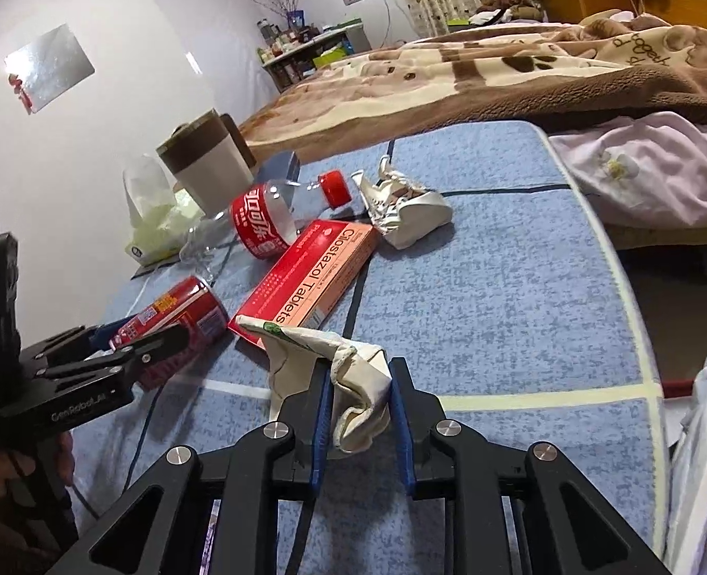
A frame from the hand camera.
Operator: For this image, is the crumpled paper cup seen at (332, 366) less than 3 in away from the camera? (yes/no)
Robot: no
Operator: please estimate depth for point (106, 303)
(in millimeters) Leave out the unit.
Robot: 1040
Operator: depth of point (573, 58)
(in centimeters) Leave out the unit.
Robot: 47.3
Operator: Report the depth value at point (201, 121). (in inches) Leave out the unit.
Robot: 11.3
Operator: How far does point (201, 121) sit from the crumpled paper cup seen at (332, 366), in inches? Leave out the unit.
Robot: 12.5
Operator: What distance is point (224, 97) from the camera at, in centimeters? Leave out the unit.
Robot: 162.8
